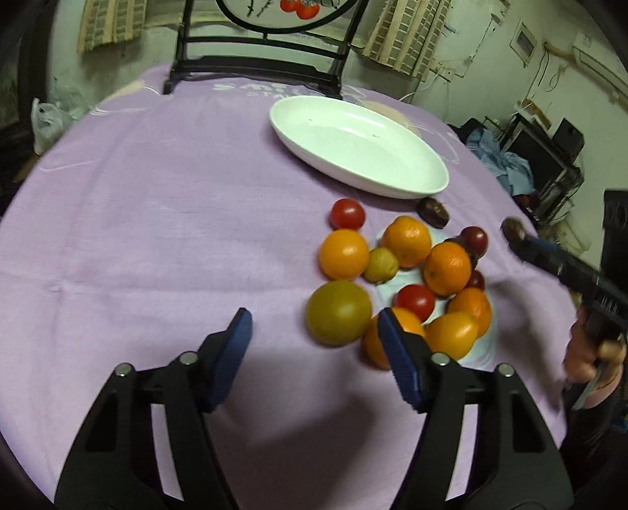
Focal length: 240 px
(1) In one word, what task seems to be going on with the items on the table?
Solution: Sorting
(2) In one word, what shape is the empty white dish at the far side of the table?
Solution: Oval
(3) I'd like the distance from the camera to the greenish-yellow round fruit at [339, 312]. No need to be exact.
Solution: Approximately 5 inches.
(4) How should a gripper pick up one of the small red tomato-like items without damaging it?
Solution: Close on it slowly and gently, using just enough force to lift it without squashing it.
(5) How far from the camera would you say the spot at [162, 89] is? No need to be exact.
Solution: Approximately 12 inches.
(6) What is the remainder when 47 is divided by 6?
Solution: The remainder is 5, because 6 times 7 is 42 and 47 minus 42 is 5.
